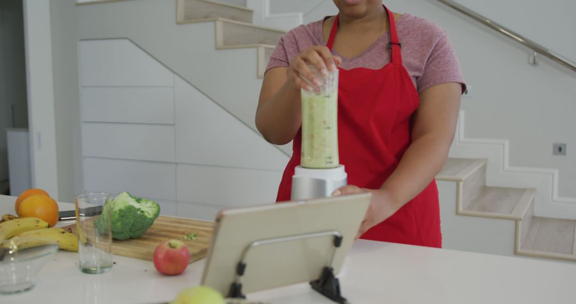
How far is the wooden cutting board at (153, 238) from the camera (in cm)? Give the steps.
Opposite edges: (112, 241), (209, 244)
True size ≈ 21.6 cm
Apparent size = √((209 − 112)² + (244 − 241)²) = 97 px
Focal length ≈ 530 px
Distance from the camera = focal length × true size ÷ apparent size = 530 × 21.6 ÷ 97 = 118.0 cm
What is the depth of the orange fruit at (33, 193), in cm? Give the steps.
Opposite edges: (14, 210), (46, 191)
True size ≈ 9.3 cm
Apparent size = √((46 − 14)² + (210 − 191)²) = 37 px
Distance from the camera = focal length × true size ÷ apparent size = 530 × 9.3 ÷ 37 = 133.2 cm
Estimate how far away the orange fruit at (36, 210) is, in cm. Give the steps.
Opposite edges: (17, 210), (58, 210)
True size ≈ 9.7 cm
Apparent size = 58 − 17 = 41 px
Distance from the camera = focal length × true size ÷ apparent size = 530 × 9.7 ÷ 41 = 125.4 cm
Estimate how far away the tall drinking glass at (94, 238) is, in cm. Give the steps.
Opposite edges: (92, 192), (95, 274)
True size ≈ 15.0 cm
Apparent size = √((95 − 92)² + (274 − 192)²) = 82 px
Distance from the camera = focal length × true size ÷ apparent size = 530 × 15.0 ÷ 82 = 97.0 cm
